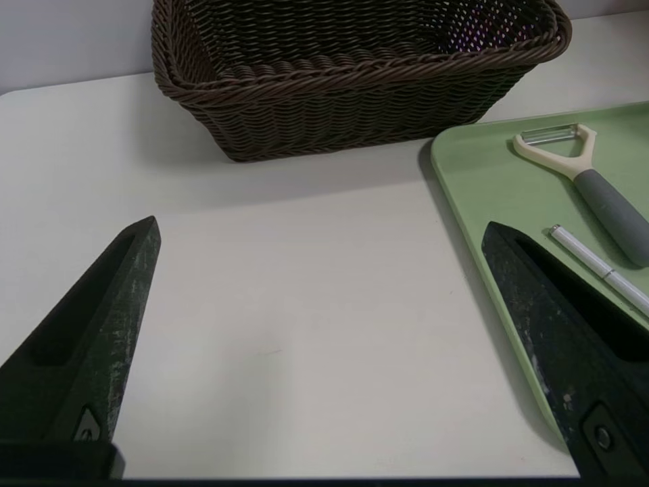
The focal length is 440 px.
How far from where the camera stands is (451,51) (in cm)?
44.0

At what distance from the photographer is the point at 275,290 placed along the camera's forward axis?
30.7 cm

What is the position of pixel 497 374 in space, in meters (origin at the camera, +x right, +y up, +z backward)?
(0.105, -0.080, -0.275)

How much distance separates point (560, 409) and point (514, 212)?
0.277m

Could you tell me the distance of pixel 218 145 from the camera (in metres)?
0.367

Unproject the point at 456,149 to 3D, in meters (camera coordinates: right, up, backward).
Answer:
(0.113, 0.081, -0.387)

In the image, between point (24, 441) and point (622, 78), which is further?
point (622, 78)

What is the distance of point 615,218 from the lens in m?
0.323

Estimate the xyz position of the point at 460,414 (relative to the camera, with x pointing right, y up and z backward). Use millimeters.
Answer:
(78, -100, -260)

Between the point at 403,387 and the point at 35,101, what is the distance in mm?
462

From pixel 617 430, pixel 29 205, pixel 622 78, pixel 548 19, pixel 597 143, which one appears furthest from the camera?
pixel 622 78

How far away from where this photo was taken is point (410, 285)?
1.020 ft

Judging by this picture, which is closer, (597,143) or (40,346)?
(40,346)

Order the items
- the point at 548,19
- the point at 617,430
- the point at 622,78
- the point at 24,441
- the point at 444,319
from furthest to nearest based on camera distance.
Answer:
the point at 622,78 → the point at 548,19 → the point at 444,319 → the point at 617,430 → the point at 24,441

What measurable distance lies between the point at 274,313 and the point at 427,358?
103 millimetres

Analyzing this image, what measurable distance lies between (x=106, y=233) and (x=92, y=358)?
29.7cm

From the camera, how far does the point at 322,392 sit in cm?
26.6

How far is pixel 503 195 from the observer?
0.356 meters

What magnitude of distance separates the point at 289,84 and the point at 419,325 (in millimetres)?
180

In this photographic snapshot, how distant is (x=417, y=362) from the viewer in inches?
10.96

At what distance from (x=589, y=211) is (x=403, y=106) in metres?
0.162

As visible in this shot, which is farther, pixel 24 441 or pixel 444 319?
pixel 444 319

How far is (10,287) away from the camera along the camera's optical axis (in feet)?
1.003
